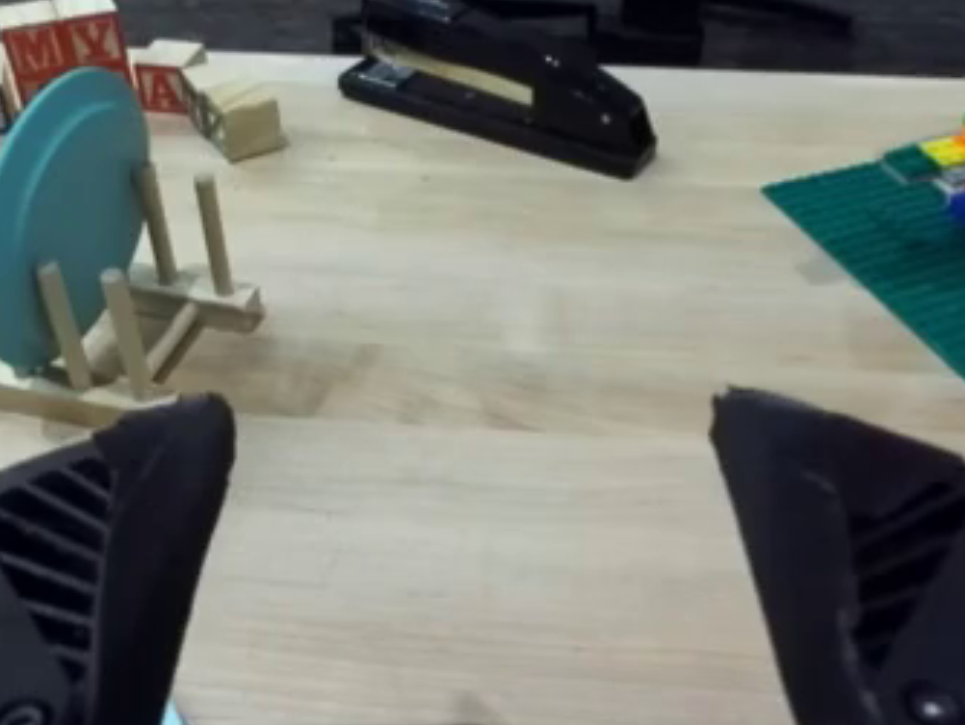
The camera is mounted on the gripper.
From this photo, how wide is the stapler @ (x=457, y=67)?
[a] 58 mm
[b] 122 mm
[a] 58 mm
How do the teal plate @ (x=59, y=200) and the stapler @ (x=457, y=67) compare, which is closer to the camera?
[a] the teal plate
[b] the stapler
[a] the teal plate
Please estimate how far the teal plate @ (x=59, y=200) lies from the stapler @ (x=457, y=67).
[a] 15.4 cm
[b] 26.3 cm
[b] 26.3 cm
